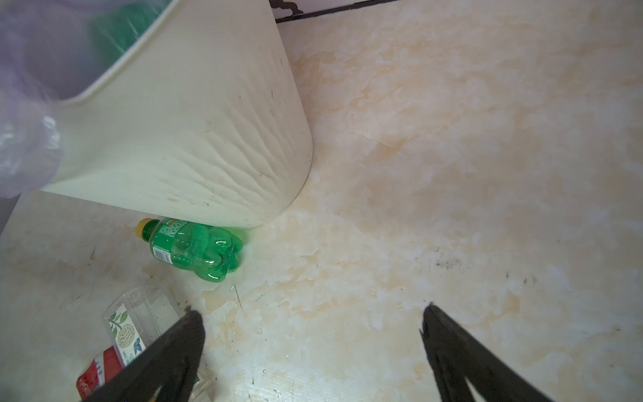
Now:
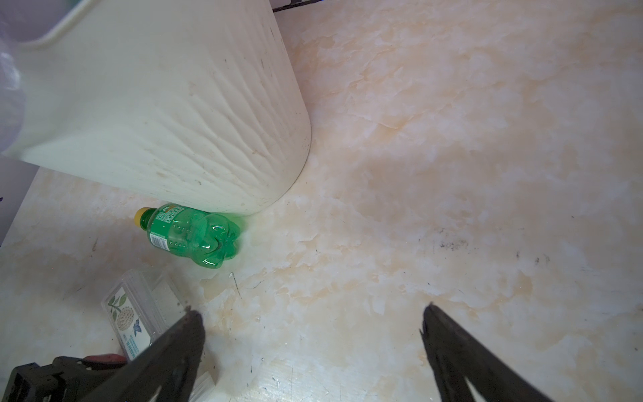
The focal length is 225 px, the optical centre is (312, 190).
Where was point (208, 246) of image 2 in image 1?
[212, 261]
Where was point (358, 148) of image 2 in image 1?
[358, 166]
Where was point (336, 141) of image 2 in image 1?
[337, 158]
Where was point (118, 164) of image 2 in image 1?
[133, 193]
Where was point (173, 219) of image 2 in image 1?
[176, 233]
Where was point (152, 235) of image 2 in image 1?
[155, 248]
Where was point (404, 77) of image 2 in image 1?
[403, 97]
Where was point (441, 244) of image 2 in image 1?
[437, 263]
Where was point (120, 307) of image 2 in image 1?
[120, 323]
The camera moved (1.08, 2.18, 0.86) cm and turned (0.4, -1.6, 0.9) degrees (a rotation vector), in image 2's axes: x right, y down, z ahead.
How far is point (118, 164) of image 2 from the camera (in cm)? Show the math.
Same point in image 1: (133, 193)
Lens distortion: small
With the camera's turn undone = (133, 193) rotated by (-0.4, 1.6, -0.9) degrees = (143, 197)
Disparity in y = 197 - 164 = 33 px
Pixels from centre = 197 - 190 = 7 px
Depth = (focal length * move down - pixels from centre * move ahead) / disparity = (225 * 2.18 - 7 * 0.86) / 33 = (490.5 - 6.02) / 33 = 484.48 / 33 = 14.7 cm
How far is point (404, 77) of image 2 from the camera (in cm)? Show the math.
Same point in image 1: (403, 97)
Lens distortion: small, but non-square pixels can throw off triangulation
Estimated depth ≈ 31.7 cm
